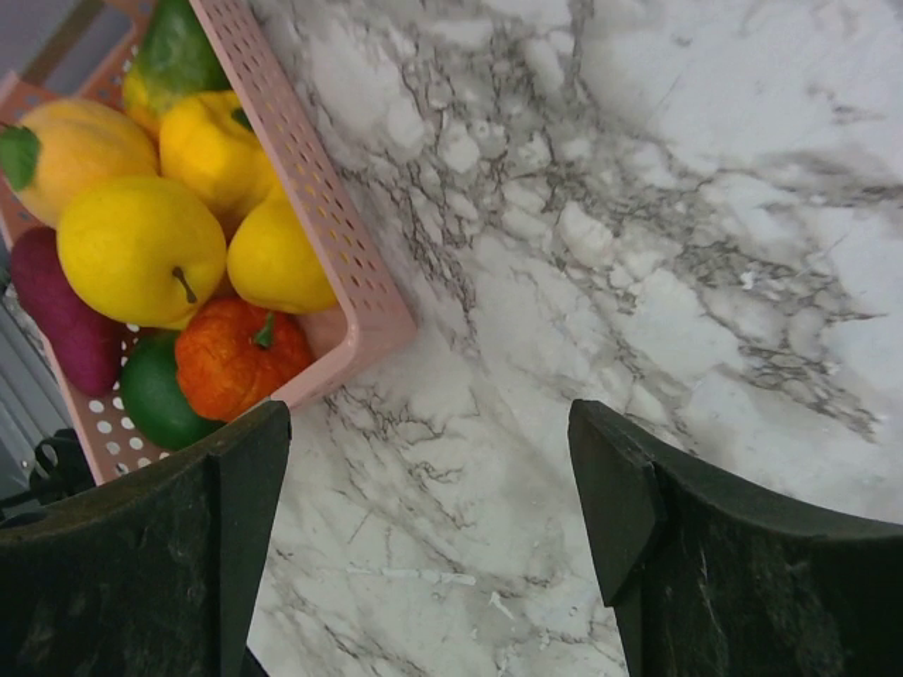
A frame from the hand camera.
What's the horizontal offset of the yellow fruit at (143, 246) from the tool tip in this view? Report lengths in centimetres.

left: 14.4

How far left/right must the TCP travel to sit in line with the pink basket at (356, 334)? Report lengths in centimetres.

left: 3.8

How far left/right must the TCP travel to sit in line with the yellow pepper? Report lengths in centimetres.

left: 12.7

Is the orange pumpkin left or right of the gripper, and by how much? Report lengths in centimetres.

left: 11.2

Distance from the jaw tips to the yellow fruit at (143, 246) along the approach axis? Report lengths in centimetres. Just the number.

13.0

